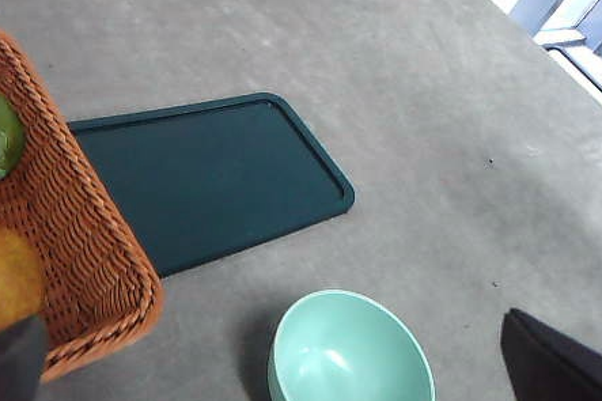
What is the distance between the camera and the basket at column 105, row 295?
=> The depth is 16.1 inches.
left/right distance from the fingertips to the basket at column 105, row 295
=> 4.5 inches left, more or less.
